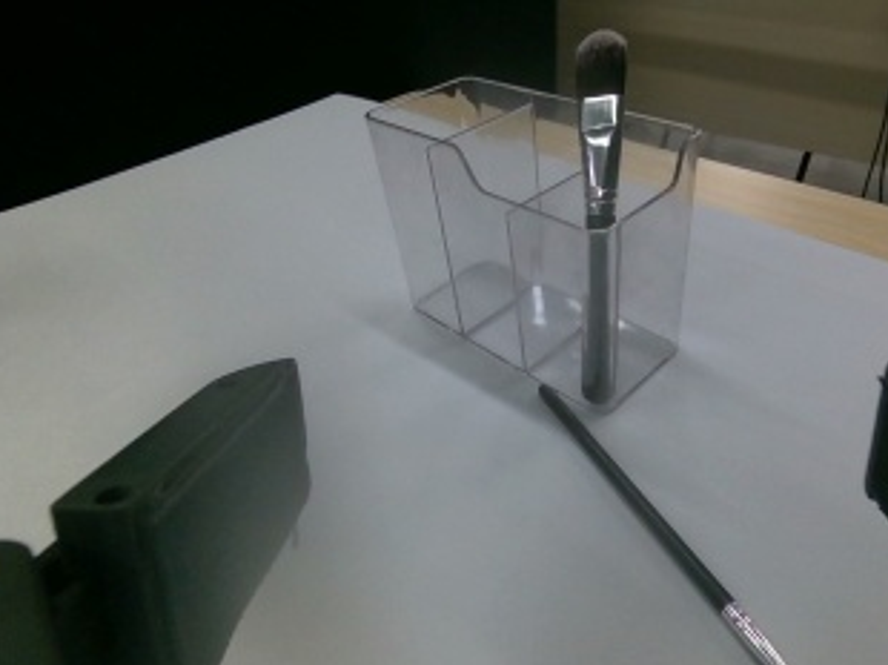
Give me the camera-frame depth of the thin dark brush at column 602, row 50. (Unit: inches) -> 9.1 in.
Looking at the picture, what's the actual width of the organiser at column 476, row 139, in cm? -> Around 13.2 cm across.
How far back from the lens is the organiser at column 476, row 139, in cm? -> 25.2 cm.
